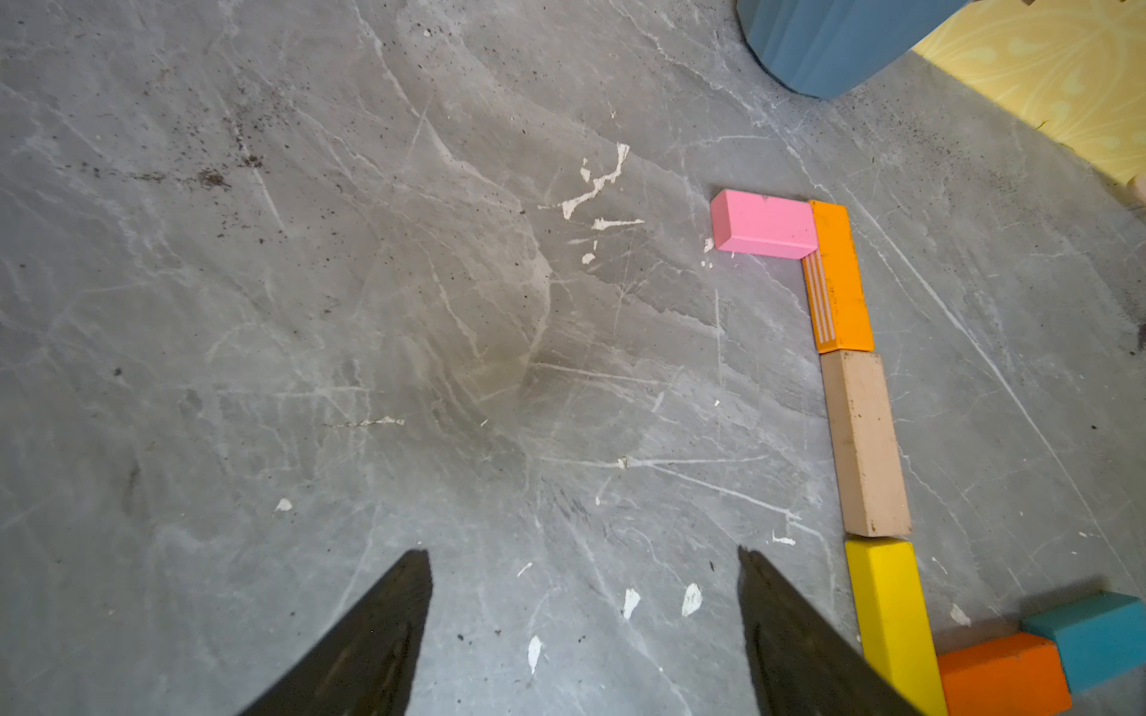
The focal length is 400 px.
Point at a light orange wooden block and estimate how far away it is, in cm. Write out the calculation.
Position in the image: (869, 473)
Opposite edges: (833, 448), (895, 439)
Apparent size = sqrt((895 - 833)^2 + (448 - 439)^2) = 63 px
Real size ≈ 3.2 cm
Distance from the camera = focal length * real size / apparent size = 400 * 3.2 / 63 = 20.3 cm
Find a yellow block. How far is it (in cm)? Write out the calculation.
Position in the image: (881, 560)
Opposite edges: (860, 635), (928, 621)
Apparent size = sqrt((928 - 860)^2 + (635 - 621)^2) = 69 px
Real size ≈ 3.3 cm
Distance from the camera = focal length * real size / apparent size = 400 * 3.3 / 69 = 19.1 cm
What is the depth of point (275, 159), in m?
0.170
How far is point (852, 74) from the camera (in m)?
0.258
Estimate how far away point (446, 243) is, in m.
0.184
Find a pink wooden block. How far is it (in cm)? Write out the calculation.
Position in the image: (758, 225)
Opposite edges: (712, 218), (815, 231)
Apparent size = sqrt((815 - 712)^2 + (231 - 218)^2) = 104 px
Real size ≈ 6.2 cm
Distance from the camera = focal length * real size / apparent size = 400 * 6.2 / 104 = 23.8 cm
